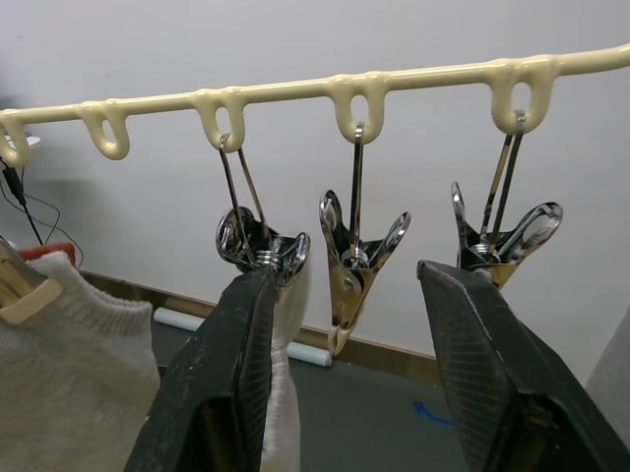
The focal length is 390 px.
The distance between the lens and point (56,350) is 17.5 centimetres.
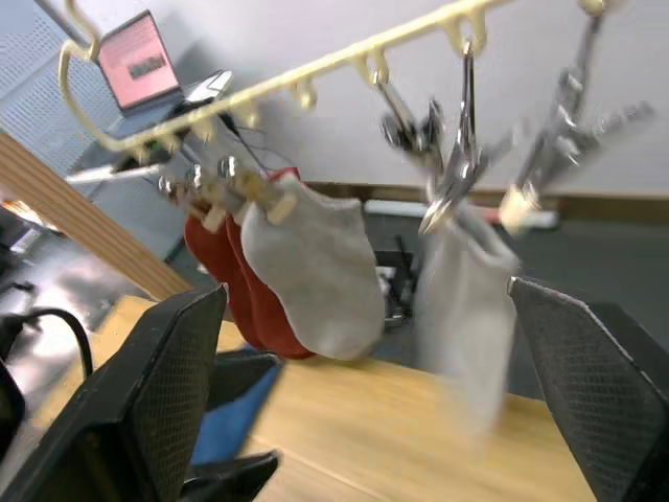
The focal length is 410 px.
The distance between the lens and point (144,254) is 53.4 centimetres.
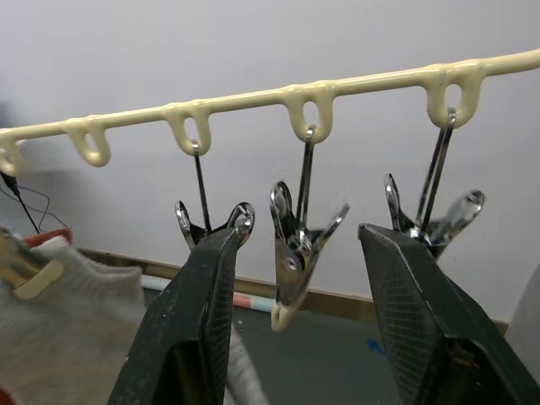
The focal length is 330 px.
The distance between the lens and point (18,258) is 15.5 centimetres.
